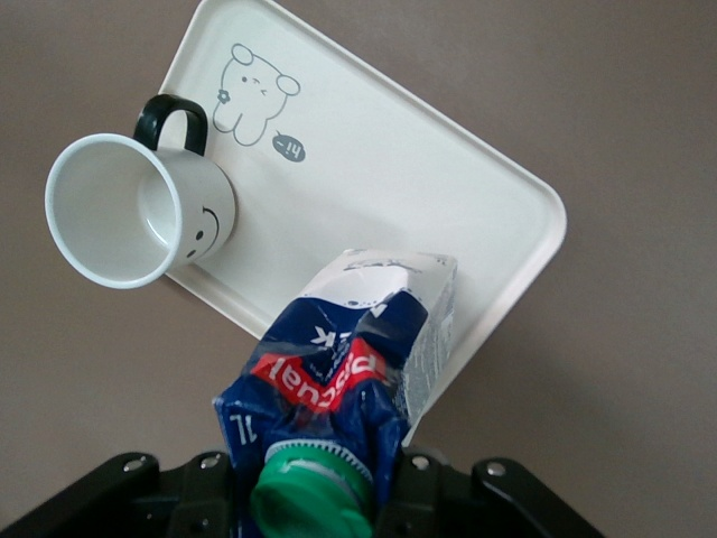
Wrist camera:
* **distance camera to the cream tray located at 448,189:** 31.3 centimeters
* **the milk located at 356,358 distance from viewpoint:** 12.2 centimeters
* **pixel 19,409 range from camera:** 42.3 centimeters
